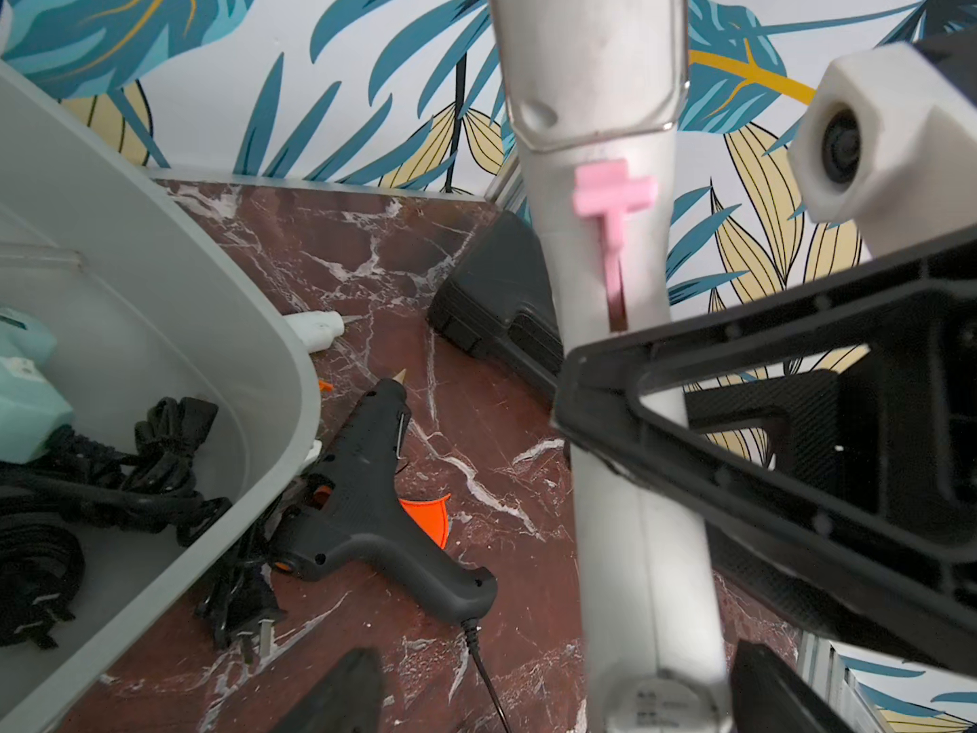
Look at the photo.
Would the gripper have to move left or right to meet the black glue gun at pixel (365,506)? left
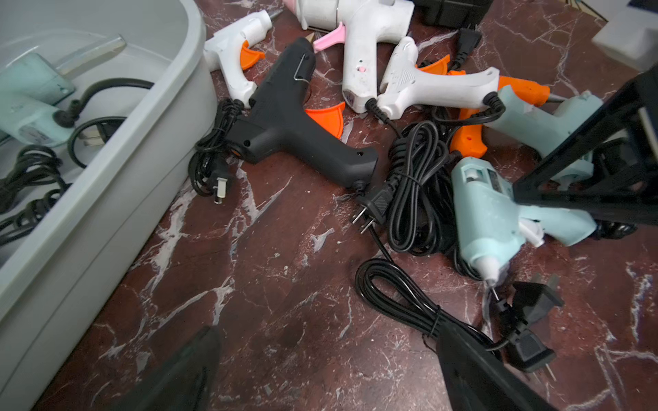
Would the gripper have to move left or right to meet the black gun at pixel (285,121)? left
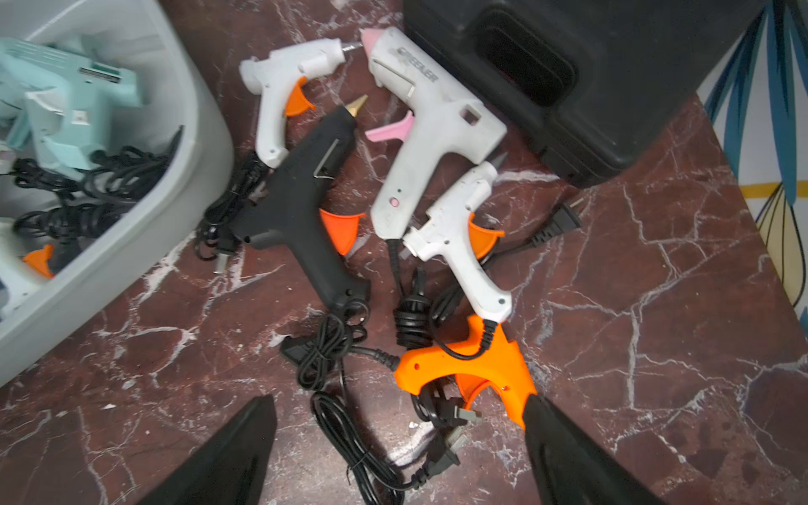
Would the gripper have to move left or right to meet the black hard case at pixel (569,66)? right
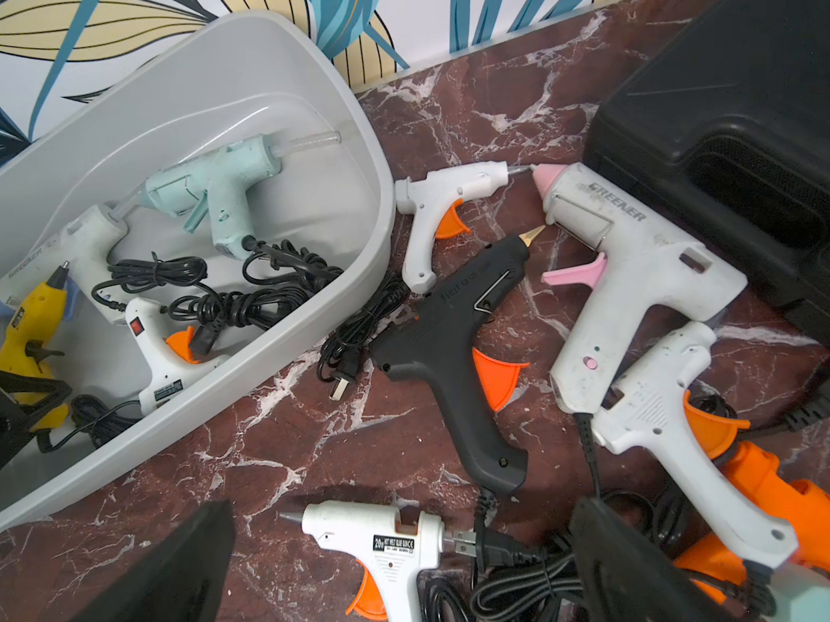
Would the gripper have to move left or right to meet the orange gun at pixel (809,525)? right
